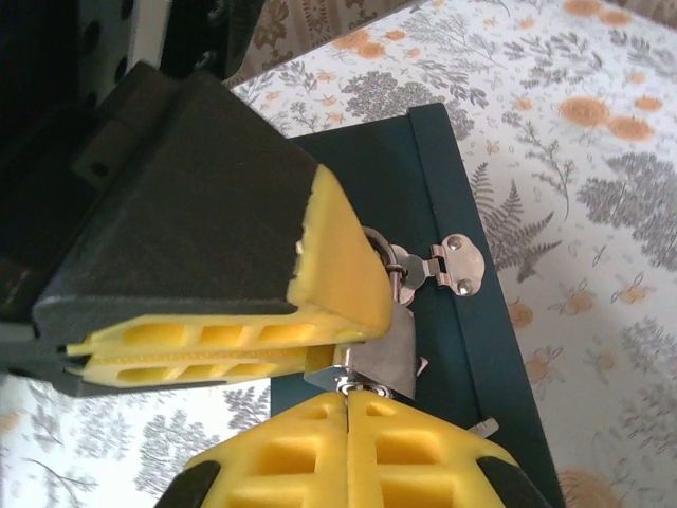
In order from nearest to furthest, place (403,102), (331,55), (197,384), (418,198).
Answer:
1. (197,384)
2. (418,198)
3. (403,102)
4. (331,55)

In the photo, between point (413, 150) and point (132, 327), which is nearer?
point (132, 327)

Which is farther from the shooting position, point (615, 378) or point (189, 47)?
point (615, 378)

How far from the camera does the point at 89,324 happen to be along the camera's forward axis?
6.1 cm

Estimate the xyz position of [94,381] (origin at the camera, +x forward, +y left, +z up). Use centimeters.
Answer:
(8.5, 5.1, -2.7)

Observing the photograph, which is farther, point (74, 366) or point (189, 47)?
point (189, 47)

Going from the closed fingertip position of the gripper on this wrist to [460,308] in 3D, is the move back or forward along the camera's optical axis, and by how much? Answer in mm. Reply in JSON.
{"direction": "forward", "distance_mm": 36}

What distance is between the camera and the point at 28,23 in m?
0.060

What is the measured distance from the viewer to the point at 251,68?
56.2 centimetres

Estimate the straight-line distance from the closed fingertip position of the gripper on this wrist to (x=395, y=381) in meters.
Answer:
0.016

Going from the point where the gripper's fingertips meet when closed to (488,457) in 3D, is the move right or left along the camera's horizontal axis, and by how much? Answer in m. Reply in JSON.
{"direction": "right", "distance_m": 0.021}

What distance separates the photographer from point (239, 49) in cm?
14.0

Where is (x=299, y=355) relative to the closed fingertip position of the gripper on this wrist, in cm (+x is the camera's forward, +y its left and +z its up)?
(0.8, 1.1, 1.1)

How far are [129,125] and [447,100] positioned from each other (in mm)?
392

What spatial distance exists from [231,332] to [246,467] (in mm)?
26

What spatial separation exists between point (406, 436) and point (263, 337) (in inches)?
1.31

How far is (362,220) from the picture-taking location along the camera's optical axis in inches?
6.18

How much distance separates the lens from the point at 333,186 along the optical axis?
9.0 cm

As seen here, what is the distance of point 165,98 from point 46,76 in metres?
0.022

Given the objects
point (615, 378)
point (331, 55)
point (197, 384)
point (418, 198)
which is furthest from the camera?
point (331, 55)

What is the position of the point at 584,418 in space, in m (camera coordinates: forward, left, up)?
(0.243, -0.144, -0.098)

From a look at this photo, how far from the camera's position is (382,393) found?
0.103 metres

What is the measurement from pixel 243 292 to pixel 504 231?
0.964 feet

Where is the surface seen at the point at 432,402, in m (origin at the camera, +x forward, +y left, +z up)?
(0.120, -0.026, -0.043)

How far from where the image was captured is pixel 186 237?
0.066 meters

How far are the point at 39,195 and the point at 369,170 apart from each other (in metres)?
0.121

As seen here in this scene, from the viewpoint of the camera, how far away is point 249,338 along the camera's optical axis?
0.080m
